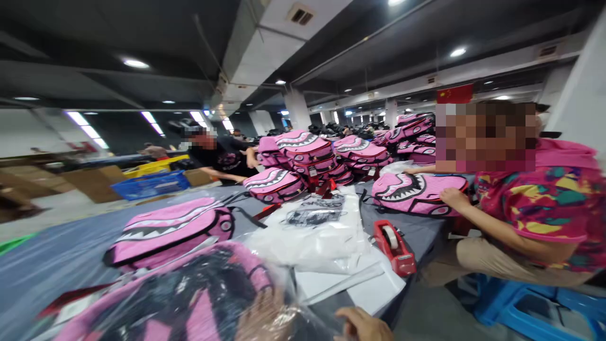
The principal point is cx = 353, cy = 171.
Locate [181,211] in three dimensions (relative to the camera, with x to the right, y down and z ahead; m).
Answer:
(-0.964, 0.298, 0.836)

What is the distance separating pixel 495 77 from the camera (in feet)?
18.64

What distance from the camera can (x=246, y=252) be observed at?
50.8 centimetres

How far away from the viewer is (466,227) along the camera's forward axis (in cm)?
70.1

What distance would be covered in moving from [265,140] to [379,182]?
42.45 inches

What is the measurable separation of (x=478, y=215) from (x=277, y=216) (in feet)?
3.02

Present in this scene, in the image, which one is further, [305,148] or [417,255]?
[305,148]

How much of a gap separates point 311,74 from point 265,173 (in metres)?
5.77

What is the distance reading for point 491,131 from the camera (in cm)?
39.4

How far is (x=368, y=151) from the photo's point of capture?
126.8 cm

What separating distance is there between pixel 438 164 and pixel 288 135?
1.14m

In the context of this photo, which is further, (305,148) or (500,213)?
(305,148)

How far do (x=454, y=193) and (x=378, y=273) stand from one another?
480 millimetres

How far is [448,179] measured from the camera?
2.598 ft

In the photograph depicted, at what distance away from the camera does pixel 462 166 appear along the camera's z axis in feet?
2.60

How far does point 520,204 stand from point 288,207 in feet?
3.29

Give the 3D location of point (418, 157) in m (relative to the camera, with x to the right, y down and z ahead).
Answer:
(0.712, -0.206, 1.616)

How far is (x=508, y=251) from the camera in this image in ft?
1.72

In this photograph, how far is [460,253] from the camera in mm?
635

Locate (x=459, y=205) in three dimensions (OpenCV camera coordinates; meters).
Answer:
(0.424, 0.180, 0.593)
